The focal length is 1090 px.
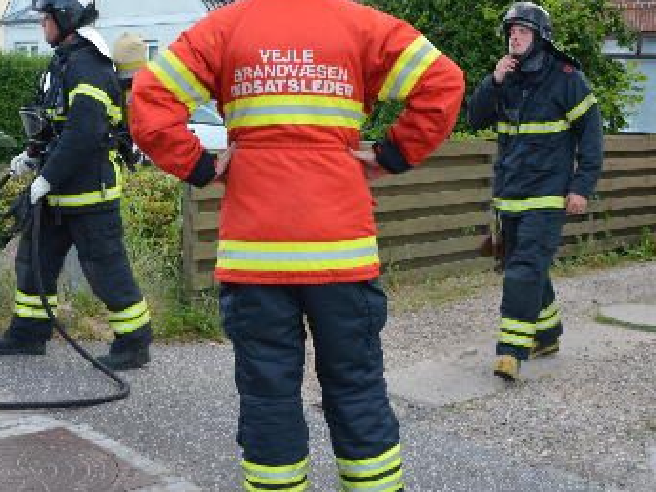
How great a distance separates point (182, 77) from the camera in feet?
11.1

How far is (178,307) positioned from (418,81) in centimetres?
358

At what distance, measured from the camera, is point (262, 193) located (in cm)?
342

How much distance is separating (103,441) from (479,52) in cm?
658

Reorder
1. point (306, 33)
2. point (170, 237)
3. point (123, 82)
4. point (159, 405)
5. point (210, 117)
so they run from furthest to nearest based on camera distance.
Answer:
point (210, 117), point (170, 237), point (123, 82), point (159, 405), point (306, 33)

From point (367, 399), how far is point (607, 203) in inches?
274

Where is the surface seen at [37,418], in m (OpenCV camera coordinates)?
(-1.29, 0.77, 4.89)

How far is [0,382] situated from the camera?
5448 mm

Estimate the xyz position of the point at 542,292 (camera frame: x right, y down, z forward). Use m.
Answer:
(1.13, 0.24, 5.85)

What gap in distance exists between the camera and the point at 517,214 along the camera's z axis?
576 centimetres

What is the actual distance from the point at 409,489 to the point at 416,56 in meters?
1.68

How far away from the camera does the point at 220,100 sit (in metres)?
3.48

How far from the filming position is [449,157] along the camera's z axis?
8553 millimetres

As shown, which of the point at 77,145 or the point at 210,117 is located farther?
the point at 210,117

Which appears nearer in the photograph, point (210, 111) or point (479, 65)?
point (479, 65)

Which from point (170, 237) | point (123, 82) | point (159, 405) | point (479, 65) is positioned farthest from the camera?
point (479, 65)

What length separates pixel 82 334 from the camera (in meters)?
6.28

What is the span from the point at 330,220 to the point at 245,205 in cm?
28

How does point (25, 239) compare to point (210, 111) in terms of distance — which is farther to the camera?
point (210, 111)

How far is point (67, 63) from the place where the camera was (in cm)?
556

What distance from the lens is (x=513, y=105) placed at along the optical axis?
5.82m

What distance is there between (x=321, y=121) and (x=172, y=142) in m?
0.47

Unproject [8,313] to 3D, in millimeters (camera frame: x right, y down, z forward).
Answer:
(-1949, 412, 6659)
